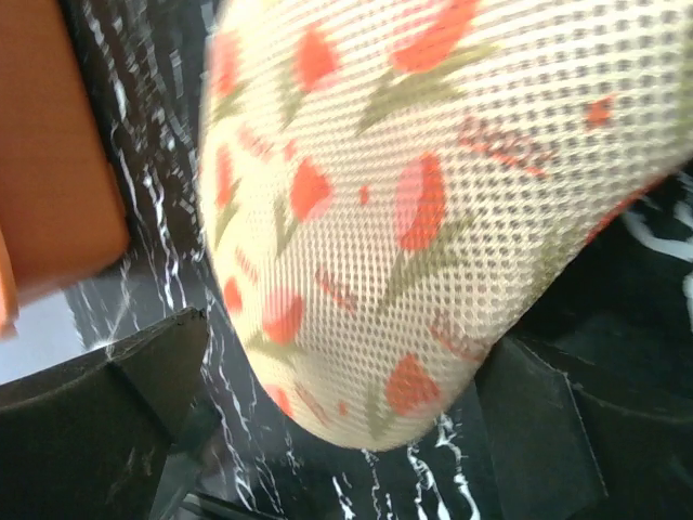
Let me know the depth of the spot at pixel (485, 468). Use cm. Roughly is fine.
It's roughly 20 cm from the lens.
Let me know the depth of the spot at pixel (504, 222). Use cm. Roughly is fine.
It's roughly 11 cm from the lens.
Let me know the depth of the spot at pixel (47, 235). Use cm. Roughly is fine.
It's roughly 36 cm from the lens.
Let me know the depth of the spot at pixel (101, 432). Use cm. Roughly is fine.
It's roughly 9 cm from the lens.
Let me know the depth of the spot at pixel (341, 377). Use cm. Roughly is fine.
It's roughly 16 cm from the lens.
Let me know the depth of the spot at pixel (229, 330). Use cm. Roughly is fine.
It's roughly 33 cm from the lens.
